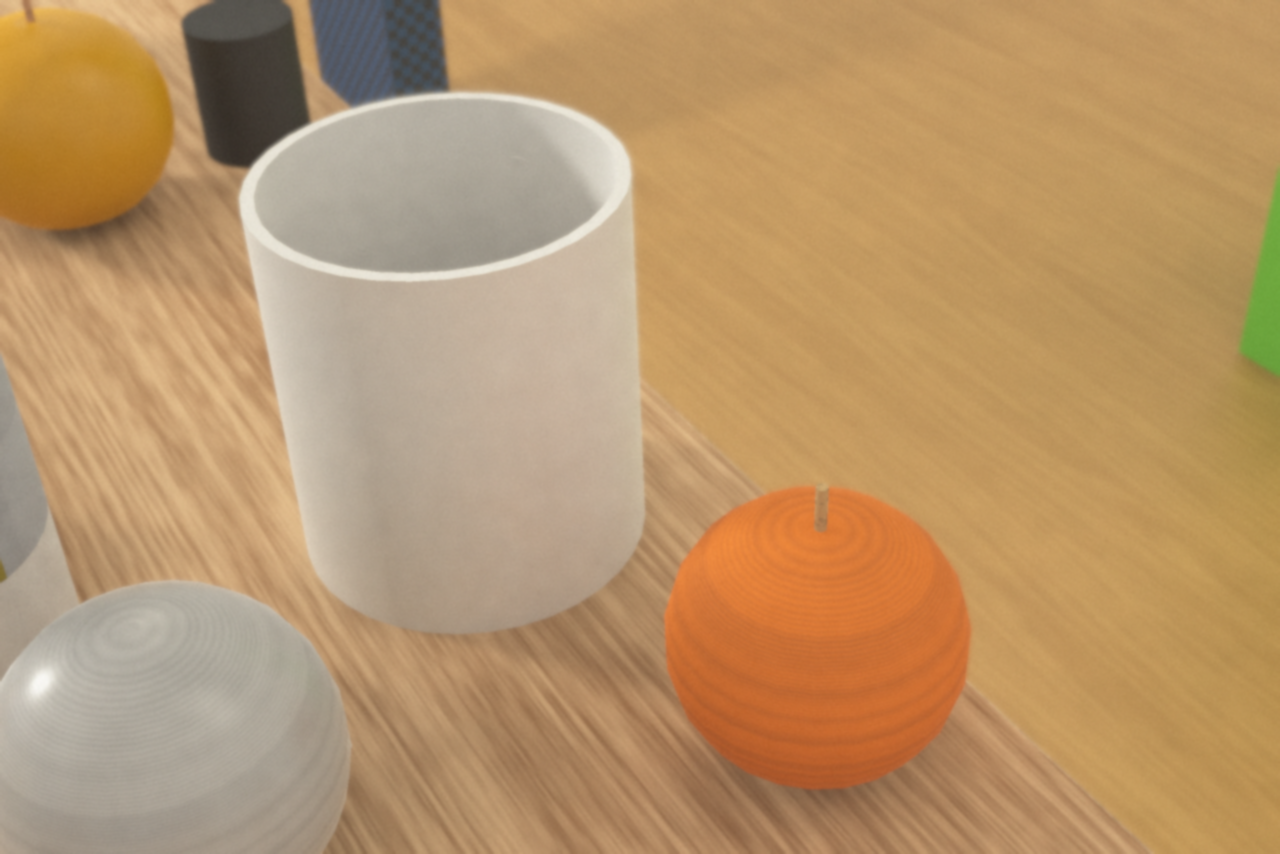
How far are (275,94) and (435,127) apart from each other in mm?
182

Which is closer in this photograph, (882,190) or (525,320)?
(525,320)

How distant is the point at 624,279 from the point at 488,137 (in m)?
0.061

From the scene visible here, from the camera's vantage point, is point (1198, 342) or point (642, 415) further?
point (1198, 342)

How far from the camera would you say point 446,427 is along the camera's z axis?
350mm

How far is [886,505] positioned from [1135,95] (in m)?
1.876

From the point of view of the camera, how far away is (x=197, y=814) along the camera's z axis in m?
0.282

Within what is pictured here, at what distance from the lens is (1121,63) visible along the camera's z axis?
84.58 inches

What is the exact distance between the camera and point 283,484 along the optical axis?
0.431 metres

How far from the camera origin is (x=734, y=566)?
32.2 cm

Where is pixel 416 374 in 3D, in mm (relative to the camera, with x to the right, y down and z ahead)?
(-45, -11, 342)

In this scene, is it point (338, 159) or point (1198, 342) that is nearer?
point (338, 159)

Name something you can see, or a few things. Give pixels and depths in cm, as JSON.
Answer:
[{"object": "cylinder", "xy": [245, 77], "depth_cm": 55.2}]

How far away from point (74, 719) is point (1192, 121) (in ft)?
6.348

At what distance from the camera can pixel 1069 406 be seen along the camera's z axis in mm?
1563

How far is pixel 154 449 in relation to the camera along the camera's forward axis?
1.460 feet

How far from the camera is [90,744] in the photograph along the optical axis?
280 millimetres

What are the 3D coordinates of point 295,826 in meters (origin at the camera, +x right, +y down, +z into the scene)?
(-0.060, 0.070, 0.294)
